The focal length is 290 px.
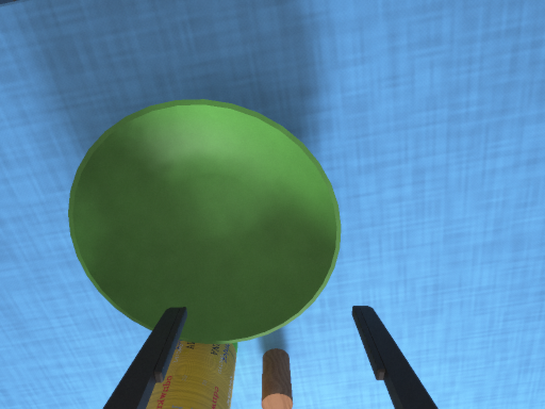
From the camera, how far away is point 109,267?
21.6 cm

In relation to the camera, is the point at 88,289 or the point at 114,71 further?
the point at 88,289

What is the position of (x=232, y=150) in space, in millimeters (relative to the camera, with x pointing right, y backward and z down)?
(-28, -207, -38)

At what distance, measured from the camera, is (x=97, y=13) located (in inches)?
7.25

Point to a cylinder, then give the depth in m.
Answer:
(276, 380), 0.252 m

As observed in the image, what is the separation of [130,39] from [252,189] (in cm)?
12.7

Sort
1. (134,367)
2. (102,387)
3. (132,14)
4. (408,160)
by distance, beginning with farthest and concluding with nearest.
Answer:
(102,387)
(408,160)
(132,14)
(134,367)

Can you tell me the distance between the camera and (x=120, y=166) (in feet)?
0.65

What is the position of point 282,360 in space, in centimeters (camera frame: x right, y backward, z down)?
(0.9, -27.3, 14.6)

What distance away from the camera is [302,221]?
0.22 metres

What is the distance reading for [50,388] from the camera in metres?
0.30

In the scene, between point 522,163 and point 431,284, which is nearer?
point 522,163

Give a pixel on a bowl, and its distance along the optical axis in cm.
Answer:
[204,219], 23.1 cm

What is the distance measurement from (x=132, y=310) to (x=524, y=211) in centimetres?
31.9

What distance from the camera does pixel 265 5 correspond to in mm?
184

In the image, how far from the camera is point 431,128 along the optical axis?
212 mm

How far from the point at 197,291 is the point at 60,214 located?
4.91 inches

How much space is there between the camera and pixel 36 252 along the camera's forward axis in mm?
244

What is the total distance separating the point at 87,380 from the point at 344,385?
26.3cm
